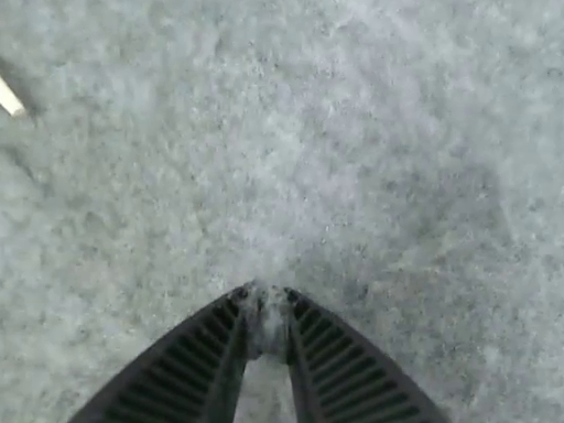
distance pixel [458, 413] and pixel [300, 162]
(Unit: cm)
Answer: Approximately 10.0 cm.
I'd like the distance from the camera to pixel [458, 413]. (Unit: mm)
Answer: I'd say 163 mm.
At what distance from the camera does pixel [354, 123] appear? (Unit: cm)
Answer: It's roughly 18.0 cm from the lens.
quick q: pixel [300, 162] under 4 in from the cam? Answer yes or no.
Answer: No
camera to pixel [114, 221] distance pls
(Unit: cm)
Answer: Pixel [114, 221] sits about 15.6 cm away.
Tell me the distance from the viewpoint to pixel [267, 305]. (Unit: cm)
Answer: It's roughly 13.6 cm from the lens.
